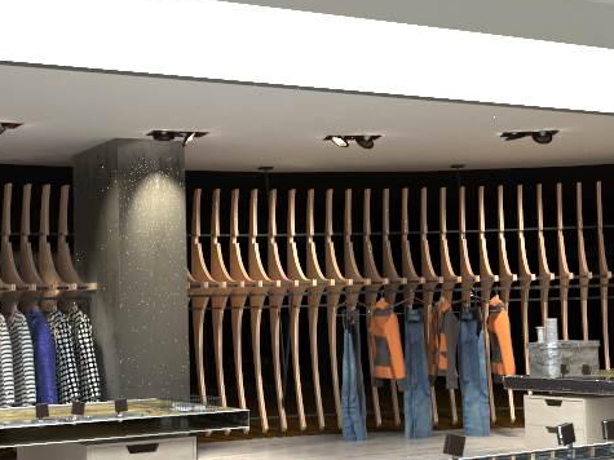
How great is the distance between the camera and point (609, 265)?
75.6 ft

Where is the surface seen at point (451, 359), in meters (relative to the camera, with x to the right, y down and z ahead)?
(1.37, 1.23, 10.90)

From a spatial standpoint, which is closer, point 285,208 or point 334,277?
point 334,277

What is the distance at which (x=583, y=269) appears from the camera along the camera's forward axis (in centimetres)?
1167

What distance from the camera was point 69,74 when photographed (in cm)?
721

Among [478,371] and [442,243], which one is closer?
[478,371]

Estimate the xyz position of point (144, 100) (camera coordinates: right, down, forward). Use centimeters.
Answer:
(-116, -93, 814)

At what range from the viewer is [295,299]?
1166 centimetres

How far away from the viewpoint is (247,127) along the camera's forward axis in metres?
9.45

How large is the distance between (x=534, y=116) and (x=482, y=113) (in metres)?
0.53

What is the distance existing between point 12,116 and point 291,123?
2.22 meters

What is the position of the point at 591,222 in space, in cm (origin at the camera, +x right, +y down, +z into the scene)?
(560, -14, 2277)

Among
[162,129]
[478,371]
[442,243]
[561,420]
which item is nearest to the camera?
[561,420]

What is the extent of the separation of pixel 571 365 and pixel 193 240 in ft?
15.6

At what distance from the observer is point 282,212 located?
734 inches

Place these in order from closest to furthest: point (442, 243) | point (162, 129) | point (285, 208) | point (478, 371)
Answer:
1. point (162, 129)
2. point (478, 371)
3. point (442, 243)
4. point (285, 208)

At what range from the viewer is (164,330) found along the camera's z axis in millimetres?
9832

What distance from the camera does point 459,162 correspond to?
12093 millimetres

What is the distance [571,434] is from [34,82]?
15.8 feet

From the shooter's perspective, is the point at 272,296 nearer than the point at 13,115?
No

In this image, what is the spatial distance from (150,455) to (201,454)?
4827 mm

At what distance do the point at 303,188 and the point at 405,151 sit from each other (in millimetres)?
4116

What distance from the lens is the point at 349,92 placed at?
6.87m
